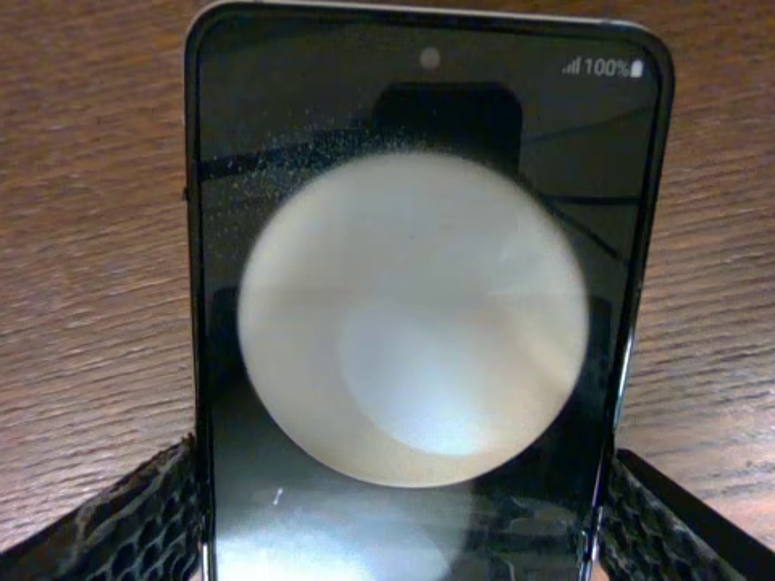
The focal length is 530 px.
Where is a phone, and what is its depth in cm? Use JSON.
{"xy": [427, 144], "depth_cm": 8.2}
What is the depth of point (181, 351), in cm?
9.4
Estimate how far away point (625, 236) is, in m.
0.086
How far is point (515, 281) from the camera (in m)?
0.084
